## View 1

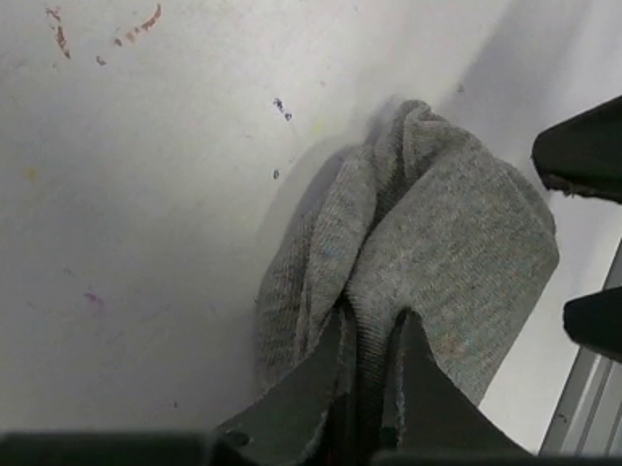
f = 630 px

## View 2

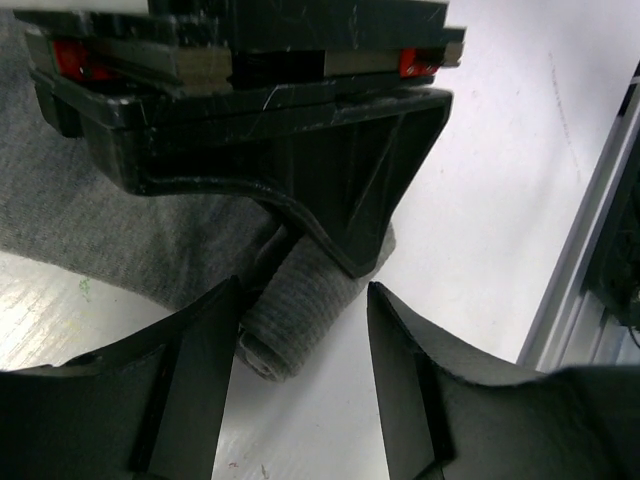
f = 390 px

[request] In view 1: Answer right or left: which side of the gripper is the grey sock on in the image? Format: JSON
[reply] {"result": "right"}
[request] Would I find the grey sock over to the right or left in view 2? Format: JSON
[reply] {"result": "left"}
